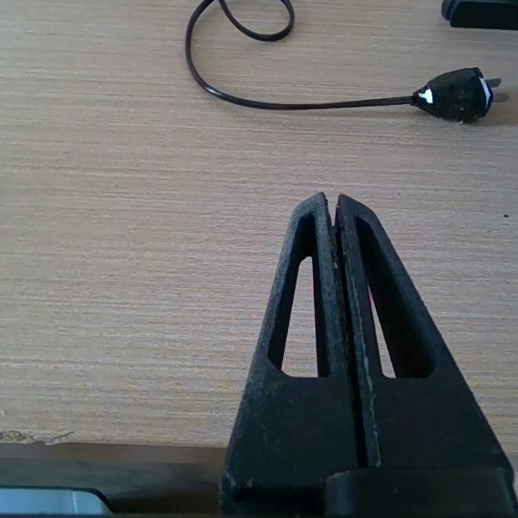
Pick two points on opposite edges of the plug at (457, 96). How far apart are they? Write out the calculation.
Actual span ≈ 3.3 cm
Opposite edges: (449, 72), (466, 122)
Span in the image = √((466 - 449)² + (122 - 72)²) = 53 px
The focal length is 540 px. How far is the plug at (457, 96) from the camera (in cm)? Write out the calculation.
Depth = focal length × actual span / span in the image = 540 × 3.3 / 53 = 33.6 cm
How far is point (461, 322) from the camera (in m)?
0.28
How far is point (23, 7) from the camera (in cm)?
38.4
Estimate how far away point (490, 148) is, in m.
0.34
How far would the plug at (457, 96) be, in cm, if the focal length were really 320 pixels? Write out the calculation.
Depth = focal length × actual span / span in the image = 320 × 3.3 / 53 = 19.9 cm
